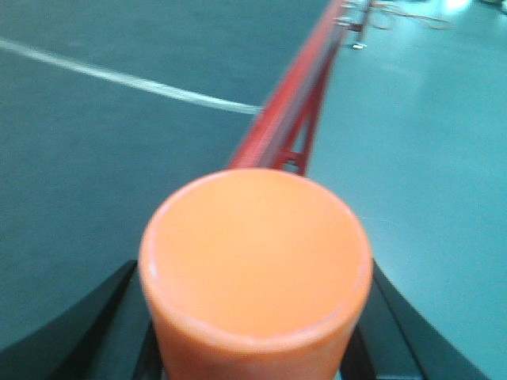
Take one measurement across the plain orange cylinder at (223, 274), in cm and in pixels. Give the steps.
Actual size ≈ 4.6 cm
Edge pixels: (140, 274), (371, 274)
Size in pixels = 371 − 140 = 231 px
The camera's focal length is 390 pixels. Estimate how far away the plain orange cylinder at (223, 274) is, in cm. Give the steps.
Distance from the camera = focal length × actual size / size in pixels = 390 × 4.6 / 231 = 7.8 cm
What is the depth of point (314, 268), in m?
0.080
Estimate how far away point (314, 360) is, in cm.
7.1
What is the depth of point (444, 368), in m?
0.069
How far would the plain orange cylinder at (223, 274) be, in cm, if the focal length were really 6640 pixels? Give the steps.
Distance from the camera = focal length × actual size / size in pixels = 6640 × 4.6 / 231 = 132.2 cm
